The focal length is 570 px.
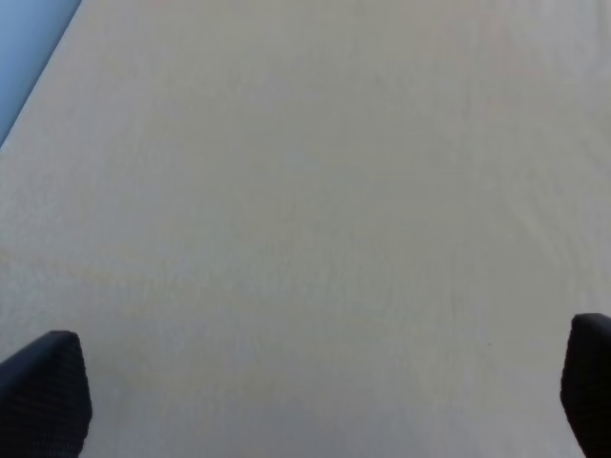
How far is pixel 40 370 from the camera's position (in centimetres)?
10.2

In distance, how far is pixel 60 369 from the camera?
0.359 feet

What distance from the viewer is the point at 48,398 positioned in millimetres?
104

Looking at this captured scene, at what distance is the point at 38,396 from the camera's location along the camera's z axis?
0.101 meters

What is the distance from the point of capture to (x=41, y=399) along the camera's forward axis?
0.102 metres

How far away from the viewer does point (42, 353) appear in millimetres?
107

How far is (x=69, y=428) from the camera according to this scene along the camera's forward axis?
0.115m

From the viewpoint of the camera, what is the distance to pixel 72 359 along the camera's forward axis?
0.117m

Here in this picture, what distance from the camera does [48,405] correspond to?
10.4 centimetres
